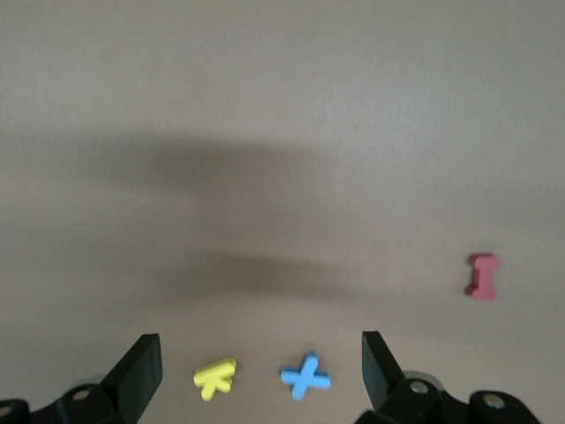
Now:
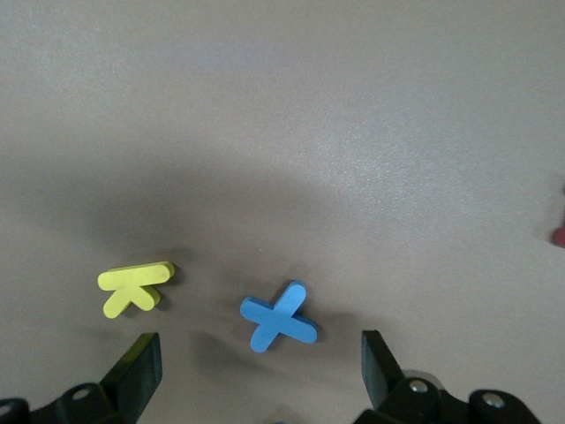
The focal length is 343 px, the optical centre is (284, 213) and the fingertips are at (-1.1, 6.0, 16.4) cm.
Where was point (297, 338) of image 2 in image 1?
[319, 387]
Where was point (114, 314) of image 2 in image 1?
[208, 398]
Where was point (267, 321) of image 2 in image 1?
[299, 381]
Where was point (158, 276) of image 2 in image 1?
[228, 370]
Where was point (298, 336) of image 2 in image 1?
[319, 385]
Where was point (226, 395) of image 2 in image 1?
out of view
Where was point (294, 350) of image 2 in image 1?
[319, 393]
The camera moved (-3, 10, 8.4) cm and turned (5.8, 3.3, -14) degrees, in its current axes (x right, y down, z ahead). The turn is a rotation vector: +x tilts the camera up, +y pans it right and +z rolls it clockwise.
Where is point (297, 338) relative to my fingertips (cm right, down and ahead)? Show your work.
Same point in image 1: (319, 387)
Lens distortion: small
Without the rotation = (319, 387) rotated by (-5.8, -3.3, 14) degrees = (251, 434)
Disparity in y = 434 − 338 = 96 px
Pixels from centre = 434 − 213 = 221 px
Depth = (focal length × move down − pixels from centre × move ahead) / disparity = (343 × 10 − 221 × 8.4) / 96 = (3430 − 1856.4) / 96 = 1573.6 / 96 = 16.4 cm
Right of the camera = (x − centre x) × depth / focal length = (297 − 284) × 16.4 / 343 = 0.6 cm
Down from the camera = (y − centre y) × depth / focal length = (338 − 213) × 16.4 / 343 = 6.0 cm
From the fingertips = (right, down, depth) − fingertips = (0.6, 6.0, 16.4) − (-1.1, 6.0, 16.4) = (1.7, 0.0, 0.0) cm
Between the fingers? yes
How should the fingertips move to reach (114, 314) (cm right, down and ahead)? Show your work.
Same point in image 1: (208, 398)
Lens distortion: small
Without the rotation = (208, 398) rotated by (-5.8, -3.3, 14) degrees = (131, 420)
Disparity in y = 420 − 314 = 106 px
Pixels from centre = 420 − 213 = 207 px
Depth = (focal length × move down − pixels from centre × move ahead) / disparity = (343 × 10 − 207 × 8.4) / 106 = (3430 − 1738.8) / 106 = 1691.2 / 106 = 16.0 cm
Right of the camera = (x − centre x) × depth / focal length = (114 − 284) × 16.0 / 343 = -7.9 cm
Down from the camera = (y − centre y) × depth / focal length = (314 − 213) × 16.0 / 343 = 4.7 cm
From the fingertips = (right, down, depth) − fingertips = (-7.9, 4.7, 16.0) − (-1.1, 6.0, 16.4) = (-6.8, -1.3, -0.4) cm
Between the fingers? no
